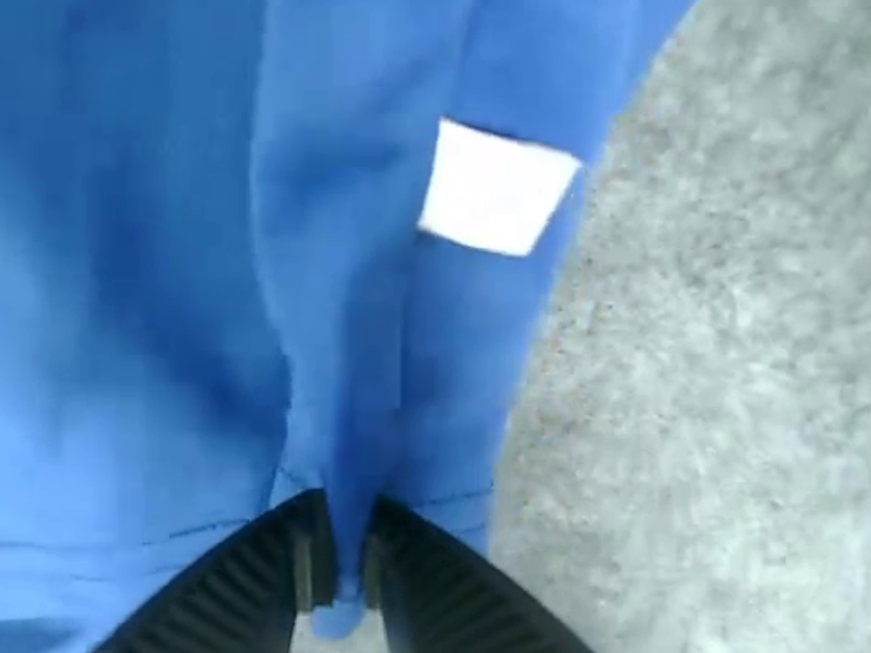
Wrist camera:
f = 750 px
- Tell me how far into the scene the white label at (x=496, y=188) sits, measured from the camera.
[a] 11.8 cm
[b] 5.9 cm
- [a]
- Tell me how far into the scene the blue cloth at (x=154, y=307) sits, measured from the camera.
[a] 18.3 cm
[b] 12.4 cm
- [b]
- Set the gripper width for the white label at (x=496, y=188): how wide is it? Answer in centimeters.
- 2.0 cm
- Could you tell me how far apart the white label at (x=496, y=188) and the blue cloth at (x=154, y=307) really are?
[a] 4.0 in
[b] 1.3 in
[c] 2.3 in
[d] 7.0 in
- [c]
